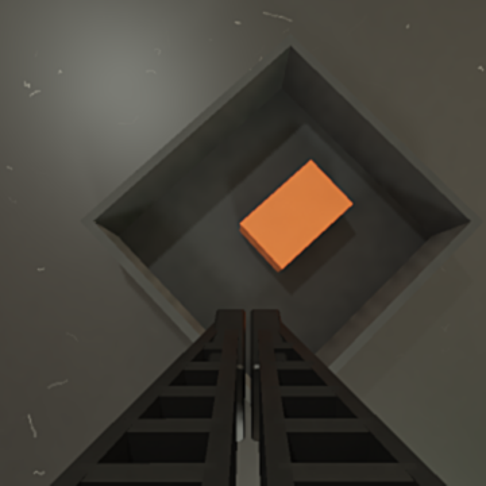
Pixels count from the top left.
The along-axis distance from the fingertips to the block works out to 122 mm.
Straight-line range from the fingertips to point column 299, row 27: 234 mm.
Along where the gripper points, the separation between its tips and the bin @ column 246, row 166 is 158 mm.
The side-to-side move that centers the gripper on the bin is 1 mm to the left.
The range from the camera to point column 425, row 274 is 226 mm.
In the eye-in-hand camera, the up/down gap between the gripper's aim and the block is 13 mm up.
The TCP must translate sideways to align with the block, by 25 mm to the right.
